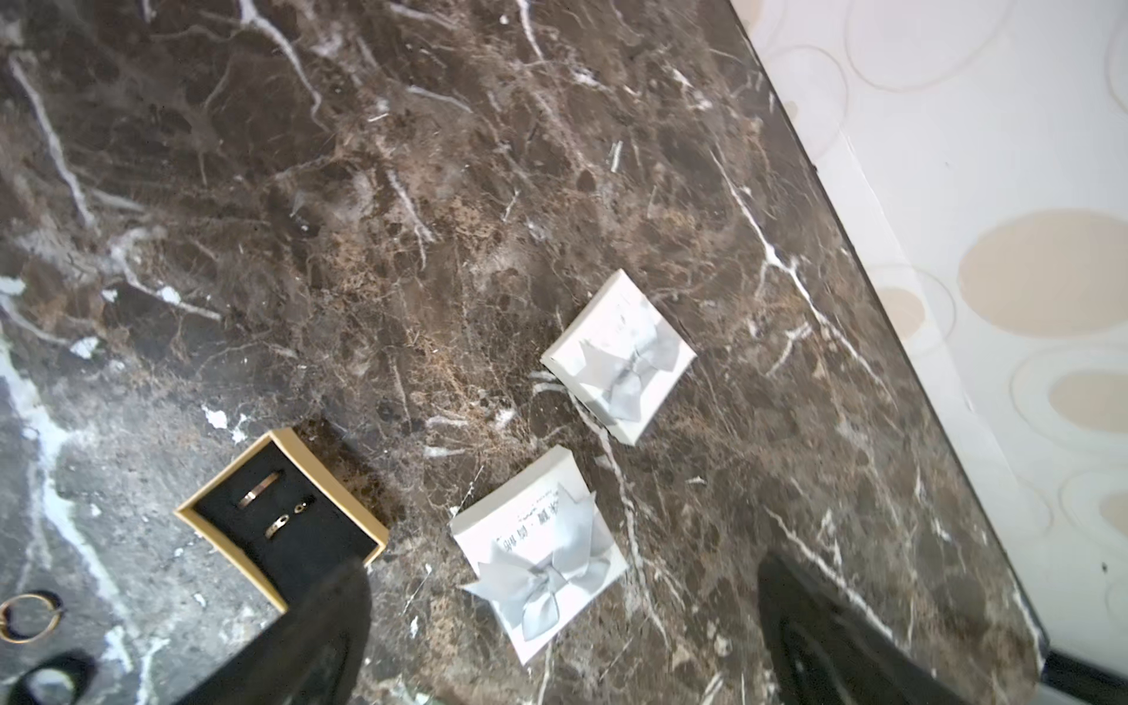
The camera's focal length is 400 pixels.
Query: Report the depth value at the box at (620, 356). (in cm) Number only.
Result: 24.0
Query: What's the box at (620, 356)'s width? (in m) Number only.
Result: 0.073
